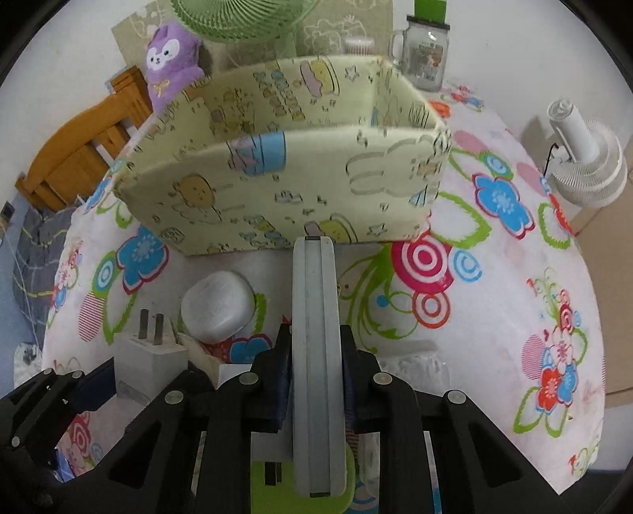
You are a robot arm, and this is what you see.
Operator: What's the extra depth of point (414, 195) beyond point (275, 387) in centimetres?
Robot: 5.4 cm
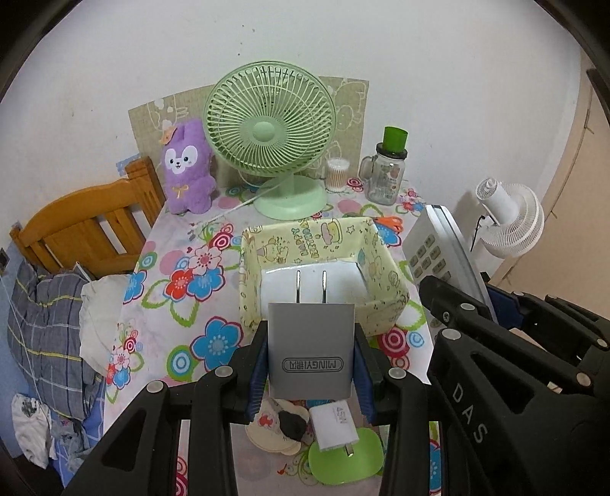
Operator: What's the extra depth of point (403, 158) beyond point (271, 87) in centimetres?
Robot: 18.8 cm
